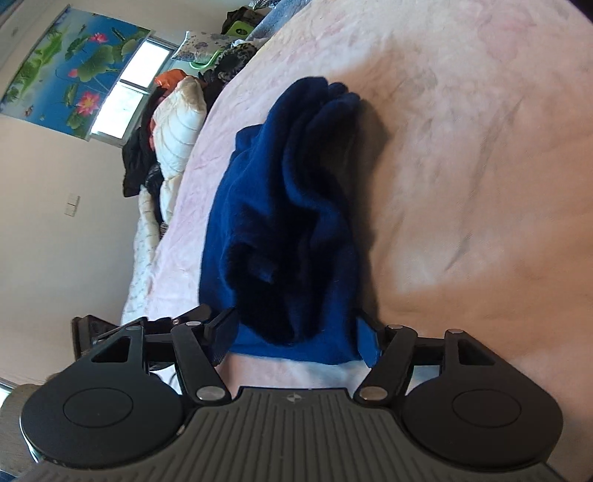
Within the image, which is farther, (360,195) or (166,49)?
(166,49)

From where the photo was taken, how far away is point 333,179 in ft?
0.55

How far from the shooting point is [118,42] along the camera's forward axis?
1555 millimetres

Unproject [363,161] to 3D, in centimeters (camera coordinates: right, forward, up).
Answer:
(4.9, 18.5, 6.1)

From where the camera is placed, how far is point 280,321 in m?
0.15

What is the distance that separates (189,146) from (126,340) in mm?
843

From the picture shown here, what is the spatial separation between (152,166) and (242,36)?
162.8cm

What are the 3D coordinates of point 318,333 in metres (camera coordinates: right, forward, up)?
(0.014, 0.152, -0.049)

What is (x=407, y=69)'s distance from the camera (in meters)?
0.17

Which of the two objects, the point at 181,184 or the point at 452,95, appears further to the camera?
the point at 181,184

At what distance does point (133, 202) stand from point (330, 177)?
87.65 inches

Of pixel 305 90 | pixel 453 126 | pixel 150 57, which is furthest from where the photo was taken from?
pixel 150 57

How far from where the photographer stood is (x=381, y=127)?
0.581 ft

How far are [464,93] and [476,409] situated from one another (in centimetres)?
16.3

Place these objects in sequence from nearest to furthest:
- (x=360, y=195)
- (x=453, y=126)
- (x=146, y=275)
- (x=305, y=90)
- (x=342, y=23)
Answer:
(x=453, y=126)
(x=305, y=90)
(x=360, y=195)
(x=342, y=23)
(x=146, y=275)

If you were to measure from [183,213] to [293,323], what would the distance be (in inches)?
21.11

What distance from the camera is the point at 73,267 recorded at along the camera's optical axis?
1.69 m

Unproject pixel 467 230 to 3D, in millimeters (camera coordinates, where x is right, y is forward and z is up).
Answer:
(83, 112, 9)

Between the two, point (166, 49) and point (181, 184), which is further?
point (166, 49)

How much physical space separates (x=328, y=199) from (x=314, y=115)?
0.178 feet

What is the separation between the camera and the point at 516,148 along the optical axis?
95 mm

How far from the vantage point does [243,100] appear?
483mm

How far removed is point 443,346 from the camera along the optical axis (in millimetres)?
75
